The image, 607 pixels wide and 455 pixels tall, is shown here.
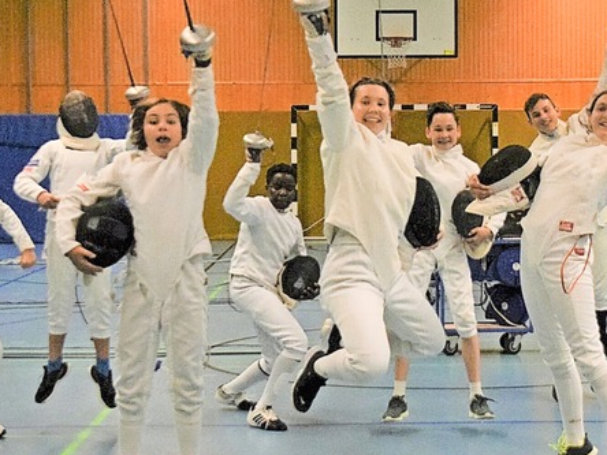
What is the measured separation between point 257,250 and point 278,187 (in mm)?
353

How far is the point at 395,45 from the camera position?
16155mm

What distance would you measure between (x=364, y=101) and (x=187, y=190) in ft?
2.93

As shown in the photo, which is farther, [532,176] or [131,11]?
[131,11]

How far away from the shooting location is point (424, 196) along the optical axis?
174 inches

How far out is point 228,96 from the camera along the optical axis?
16701 mm

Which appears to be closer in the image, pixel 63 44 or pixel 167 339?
pixel 167 339

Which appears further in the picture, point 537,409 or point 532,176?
point 537,409

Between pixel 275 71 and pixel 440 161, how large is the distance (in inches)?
427

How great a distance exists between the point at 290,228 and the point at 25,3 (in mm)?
12441

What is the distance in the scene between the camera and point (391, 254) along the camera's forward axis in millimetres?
4231

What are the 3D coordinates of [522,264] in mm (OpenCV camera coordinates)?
(873, 147, 4207)

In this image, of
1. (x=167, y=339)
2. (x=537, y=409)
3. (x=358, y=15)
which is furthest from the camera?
(x=358, y=15)

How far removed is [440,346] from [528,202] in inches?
27.5

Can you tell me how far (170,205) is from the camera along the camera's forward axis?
12.9 ft

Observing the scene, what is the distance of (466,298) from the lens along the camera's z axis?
584cm

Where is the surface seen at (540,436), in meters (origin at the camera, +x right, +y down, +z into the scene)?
(1.17, 1.03, 5.22)

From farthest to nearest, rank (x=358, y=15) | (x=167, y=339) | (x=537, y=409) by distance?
(x=358, y=15)
(x=537, y=409)
(x=167, y=339)

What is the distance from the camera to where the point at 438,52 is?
16.4 m

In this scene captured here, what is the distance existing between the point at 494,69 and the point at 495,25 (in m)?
0.69

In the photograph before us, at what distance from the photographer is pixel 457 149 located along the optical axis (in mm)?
6247

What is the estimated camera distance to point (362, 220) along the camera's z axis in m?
4.17

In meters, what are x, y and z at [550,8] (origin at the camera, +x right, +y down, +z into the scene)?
(3.86, -3.42, 16.49)
